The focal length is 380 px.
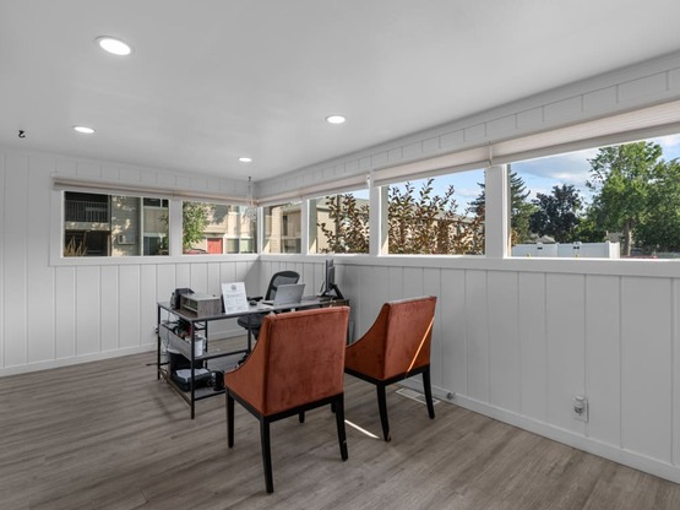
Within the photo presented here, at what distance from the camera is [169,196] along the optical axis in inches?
197

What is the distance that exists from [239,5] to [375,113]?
1487mm

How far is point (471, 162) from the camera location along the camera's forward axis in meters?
3.04

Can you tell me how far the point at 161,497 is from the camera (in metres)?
2.00

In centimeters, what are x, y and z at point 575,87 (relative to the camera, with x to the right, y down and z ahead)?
(151, -107, 244)

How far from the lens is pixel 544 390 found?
103 inches

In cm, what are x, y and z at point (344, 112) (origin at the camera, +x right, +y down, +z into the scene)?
(4, -111, 295)

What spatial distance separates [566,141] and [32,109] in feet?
12.6

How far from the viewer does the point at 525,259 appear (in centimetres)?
274

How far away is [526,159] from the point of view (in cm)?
273

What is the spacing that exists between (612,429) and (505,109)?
2.24 metres

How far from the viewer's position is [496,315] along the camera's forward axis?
113 inches

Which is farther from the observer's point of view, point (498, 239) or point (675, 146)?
point (498, 239)

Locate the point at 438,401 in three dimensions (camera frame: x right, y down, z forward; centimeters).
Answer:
(83, 124, 323)

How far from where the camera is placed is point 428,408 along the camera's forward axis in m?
2.94

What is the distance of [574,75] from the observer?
2326 millimetres

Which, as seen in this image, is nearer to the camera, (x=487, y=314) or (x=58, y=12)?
(x=58, y=12)

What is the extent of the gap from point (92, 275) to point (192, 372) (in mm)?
2378

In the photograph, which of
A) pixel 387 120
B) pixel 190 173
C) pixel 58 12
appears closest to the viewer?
pixel 58 12

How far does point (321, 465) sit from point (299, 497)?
317 mm

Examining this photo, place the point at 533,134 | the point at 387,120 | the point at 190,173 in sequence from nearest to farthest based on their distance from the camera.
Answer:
the point at 533,134 → the point at 387,120 → the point at 190,173

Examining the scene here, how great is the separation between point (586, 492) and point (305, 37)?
279 cm

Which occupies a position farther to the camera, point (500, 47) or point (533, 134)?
point (533, 134)
